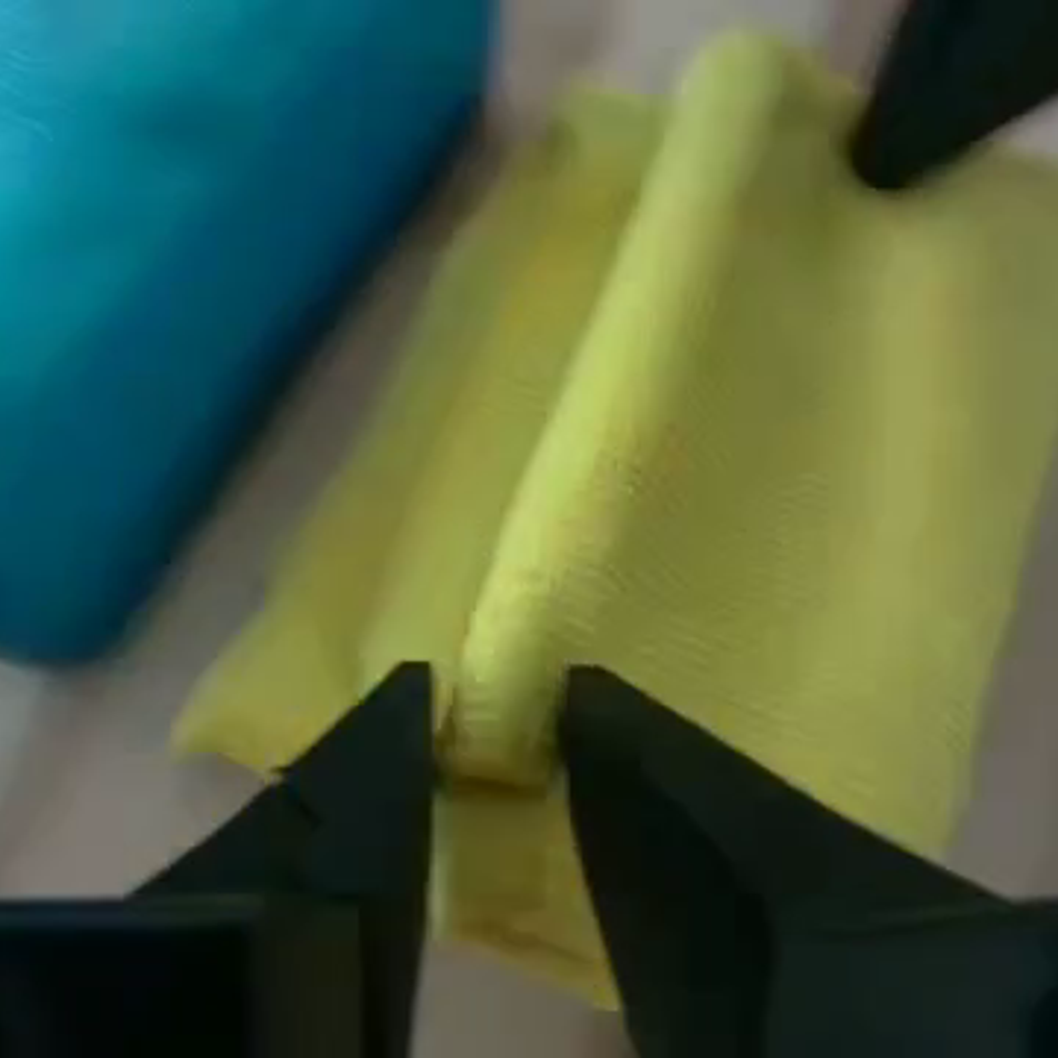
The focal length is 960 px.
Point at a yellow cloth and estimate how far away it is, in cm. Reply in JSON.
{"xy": [689, 480], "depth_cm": 13.4}
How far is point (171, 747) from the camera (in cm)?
16.4
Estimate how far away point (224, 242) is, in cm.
16.2
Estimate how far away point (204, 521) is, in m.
0.18
